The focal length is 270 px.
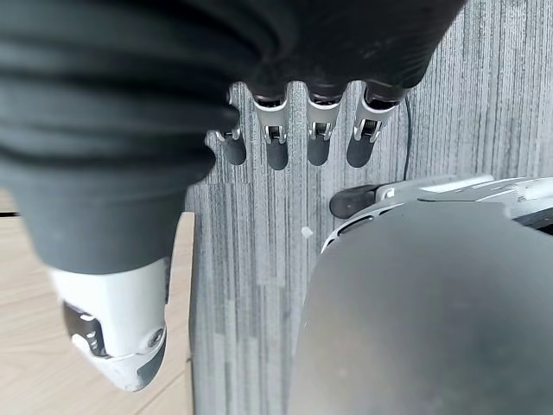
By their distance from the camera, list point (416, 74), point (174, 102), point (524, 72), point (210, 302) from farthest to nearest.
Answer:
point (210, 302) → point (524, 72) → point (416, 74) → point (174, 102)

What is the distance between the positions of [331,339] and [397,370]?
0.03 metres

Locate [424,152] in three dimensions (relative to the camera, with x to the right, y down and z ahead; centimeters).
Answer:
(32.6, -13.7, 54.8)

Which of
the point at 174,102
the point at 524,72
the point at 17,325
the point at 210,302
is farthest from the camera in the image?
the point at 210,302

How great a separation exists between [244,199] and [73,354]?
439 mm

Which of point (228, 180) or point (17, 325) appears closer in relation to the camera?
point (17, 325)

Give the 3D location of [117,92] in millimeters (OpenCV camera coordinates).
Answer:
(-23, -20, 43)

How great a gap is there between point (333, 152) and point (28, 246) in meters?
0.56

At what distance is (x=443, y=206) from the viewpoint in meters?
0.17

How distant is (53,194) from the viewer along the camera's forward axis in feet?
0.16

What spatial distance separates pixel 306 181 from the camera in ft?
2.04

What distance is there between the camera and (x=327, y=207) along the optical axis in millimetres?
615

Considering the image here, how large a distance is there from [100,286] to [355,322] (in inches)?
4.20

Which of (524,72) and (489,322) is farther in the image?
(524,72)

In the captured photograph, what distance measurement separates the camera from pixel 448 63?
521 mm

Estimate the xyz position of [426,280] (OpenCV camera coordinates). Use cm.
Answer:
(7.4, 2.7, 12.4)

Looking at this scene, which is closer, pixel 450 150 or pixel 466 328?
pixel 466 328

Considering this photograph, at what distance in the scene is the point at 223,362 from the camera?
73.6cm

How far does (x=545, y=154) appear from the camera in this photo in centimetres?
49.2

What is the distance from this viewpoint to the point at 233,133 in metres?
0.15

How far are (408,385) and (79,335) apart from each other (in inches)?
4.14

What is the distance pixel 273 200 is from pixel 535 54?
566 millimetres

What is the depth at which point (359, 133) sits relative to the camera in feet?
0.48
